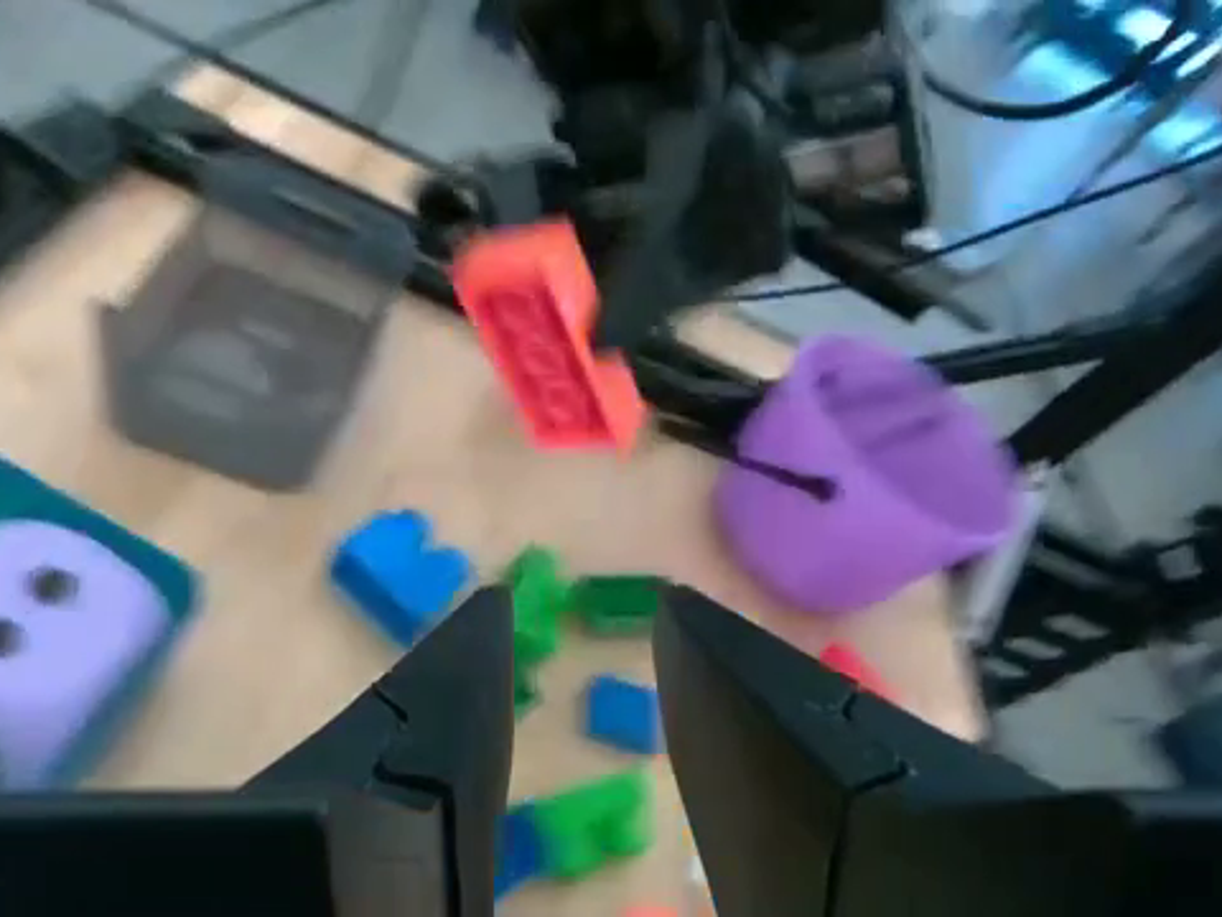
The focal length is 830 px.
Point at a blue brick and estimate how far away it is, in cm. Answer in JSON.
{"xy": [622, 704], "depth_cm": 45.6}
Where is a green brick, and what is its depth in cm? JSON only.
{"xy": [614, 602], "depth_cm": 49.5}
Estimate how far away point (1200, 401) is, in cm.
357.8
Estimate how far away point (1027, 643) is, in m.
0.771
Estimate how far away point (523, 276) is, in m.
0.220
